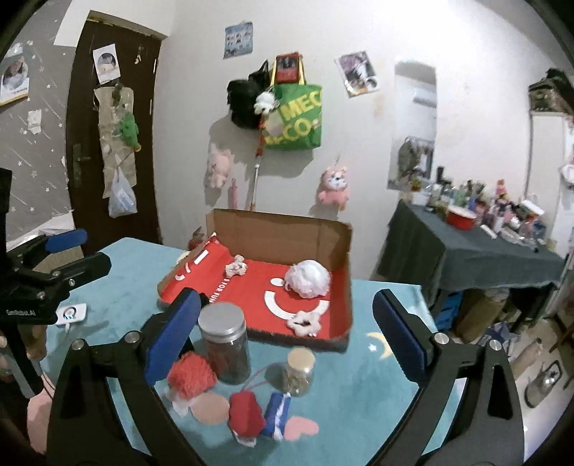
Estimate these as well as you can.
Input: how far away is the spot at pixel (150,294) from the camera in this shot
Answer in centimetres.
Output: 41.9 cm.
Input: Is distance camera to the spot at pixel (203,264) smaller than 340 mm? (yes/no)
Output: No.
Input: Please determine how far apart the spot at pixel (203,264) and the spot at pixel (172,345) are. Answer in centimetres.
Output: 46.1 cm.
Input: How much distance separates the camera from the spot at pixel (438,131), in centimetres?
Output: 103.2 cm.
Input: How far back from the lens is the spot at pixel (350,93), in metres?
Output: 1.085 m.
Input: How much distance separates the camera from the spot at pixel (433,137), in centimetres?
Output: 105.9 cm.
